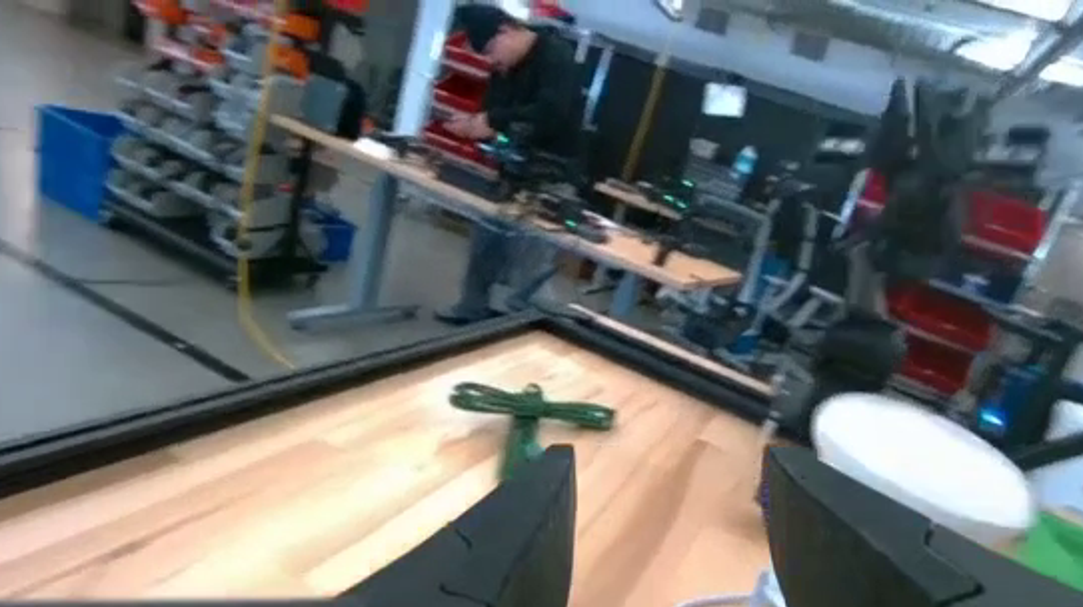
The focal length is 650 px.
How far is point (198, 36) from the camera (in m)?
2.985
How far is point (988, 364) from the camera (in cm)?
436.9
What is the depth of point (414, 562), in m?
0.066
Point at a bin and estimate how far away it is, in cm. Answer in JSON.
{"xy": [1082, 482], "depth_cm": 315.2}
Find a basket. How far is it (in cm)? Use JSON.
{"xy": [78, 132], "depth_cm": 308.1}
